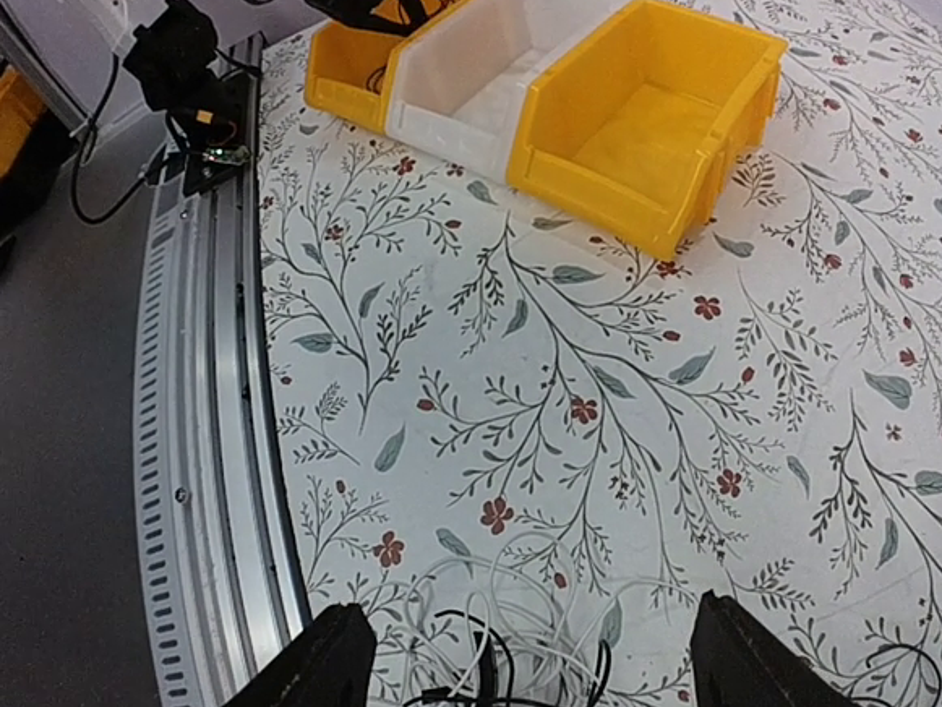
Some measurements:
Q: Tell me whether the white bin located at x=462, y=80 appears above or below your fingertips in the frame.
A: Above
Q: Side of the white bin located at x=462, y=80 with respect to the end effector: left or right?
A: Left
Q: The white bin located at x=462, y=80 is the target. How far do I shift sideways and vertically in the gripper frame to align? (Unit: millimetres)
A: 47 mm to the left, then 109 mm up
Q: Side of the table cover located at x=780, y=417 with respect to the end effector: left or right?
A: Right
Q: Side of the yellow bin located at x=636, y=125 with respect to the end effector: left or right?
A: Right
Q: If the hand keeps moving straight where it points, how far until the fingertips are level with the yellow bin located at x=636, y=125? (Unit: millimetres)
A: 356 mm
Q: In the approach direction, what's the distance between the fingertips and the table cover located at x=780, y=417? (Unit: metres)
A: 0.17 m
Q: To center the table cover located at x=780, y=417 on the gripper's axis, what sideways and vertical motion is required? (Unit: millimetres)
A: 140 mm to the right, then 64 mm down
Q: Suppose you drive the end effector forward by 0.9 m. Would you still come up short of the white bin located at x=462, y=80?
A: No
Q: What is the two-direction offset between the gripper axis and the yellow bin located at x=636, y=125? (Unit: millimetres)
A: 86 mm to the right, then 74 mm up
